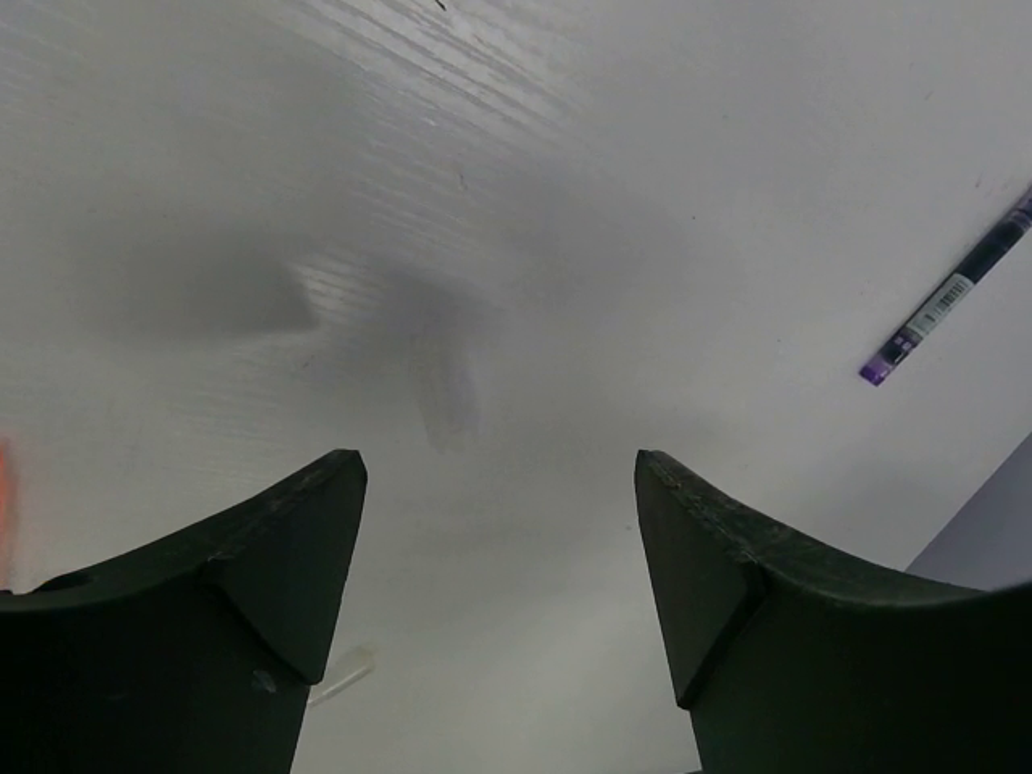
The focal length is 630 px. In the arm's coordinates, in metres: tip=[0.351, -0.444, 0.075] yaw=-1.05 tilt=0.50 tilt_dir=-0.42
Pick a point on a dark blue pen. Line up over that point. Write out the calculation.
Dark blue pen: pixel (1005, 234)
Going straight down, the gripper lands at: (425, 353)
Gap right in the picture: about 0.254 m
Gap up in the picture: about 0.002 m
Picture right, in the arm's axes = (cos(yaw), sin(yaw)) = (cos(-1.05), sin(-1.05)) = (0.498, -0.867)
Picture up, in the arm's axes = (-sin(yaw), cos(yaw)) = (0.867, 0.498)
Move = gap right * picture right + gap up * picture up = 0.254 * (0.498, -0.867) + 0.002 * (0.867, 0.498) = (0.128, -0.219) m
Target = tip + move = (0.351, -0.444) + (0.128, -0.219) = (0.479, -0.663) m
Length of the move = sqrt(0.128^2 + (-0.219)^2) = 0.254 m
Lined up before moving (within 0.02 m)? 0.254 >= 0.02, so no
